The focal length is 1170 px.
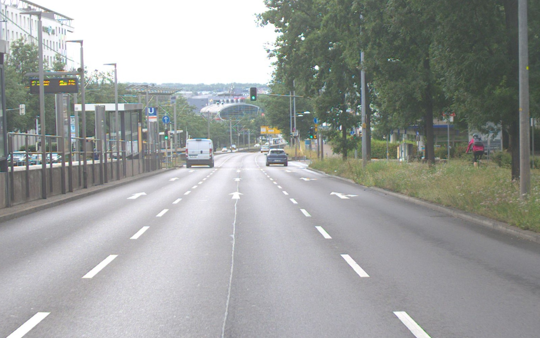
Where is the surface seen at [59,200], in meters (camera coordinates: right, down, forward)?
(-5.49, 0.82, 30.49)

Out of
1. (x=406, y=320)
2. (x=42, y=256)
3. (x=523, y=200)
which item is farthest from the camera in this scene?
(x=523, y=200)

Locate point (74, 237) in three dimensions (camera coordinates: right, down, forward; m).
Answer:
(-3.32, 1.15, 19.86)

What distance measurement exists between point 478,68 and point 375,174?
2336 cm

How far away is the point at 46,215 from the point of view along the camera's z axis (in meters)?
25.9

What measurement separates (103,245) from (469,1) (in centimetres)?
1025

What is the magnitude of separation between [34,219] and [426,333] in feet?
51.6

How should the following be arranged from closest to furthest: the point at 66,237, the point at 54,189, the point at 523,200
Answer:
the point at 66,237 < the point at 523,200 < the point at 54,189

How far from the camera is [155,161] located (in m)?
64.6

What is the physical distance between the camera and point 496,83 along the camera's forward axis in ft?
86.2

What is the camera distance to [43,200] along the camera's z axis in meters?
29.8

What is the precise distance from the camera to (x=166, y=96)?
250 ft

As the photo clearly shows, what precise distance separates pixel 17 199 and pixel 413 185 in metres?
12.9

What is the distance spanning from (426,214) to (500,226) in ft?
13.7

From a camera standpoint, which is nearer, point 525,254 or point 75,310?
point 75,310

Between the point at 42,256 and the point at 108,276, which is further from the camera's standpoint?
the point at 42,256

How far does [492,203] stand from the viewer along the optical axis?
948 inches

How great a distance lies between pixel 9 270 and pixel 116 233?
20.0ft

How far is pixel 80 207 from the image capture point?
94.7 feet

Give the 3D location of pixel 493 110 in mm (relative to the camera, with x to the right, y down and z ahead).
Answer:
(4989, -1288, 26181)

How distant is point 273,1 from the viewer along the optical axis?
191 ft

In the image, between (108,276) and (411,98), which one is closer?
(108,276)

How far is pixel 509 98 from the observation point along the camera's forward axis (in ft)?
82.7
